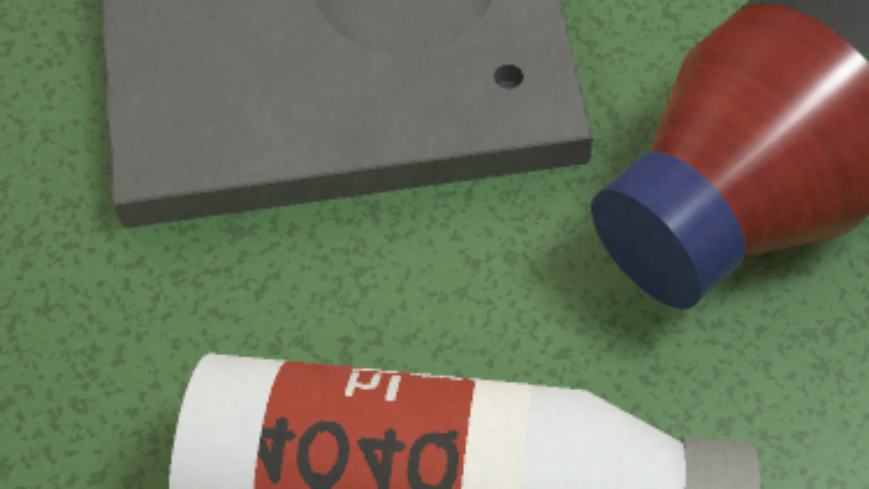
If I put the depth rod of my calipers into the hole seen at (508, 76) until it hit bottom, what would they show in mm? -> 6
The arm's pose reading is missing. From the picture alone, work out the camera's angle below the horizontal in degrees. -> 60
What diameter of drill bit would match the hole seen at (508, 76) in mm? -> 7
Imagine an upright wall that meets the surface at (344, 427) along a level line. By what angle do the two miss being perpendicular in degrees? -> 7
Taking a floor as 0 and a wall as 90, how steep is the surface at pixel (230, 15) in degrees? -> 0
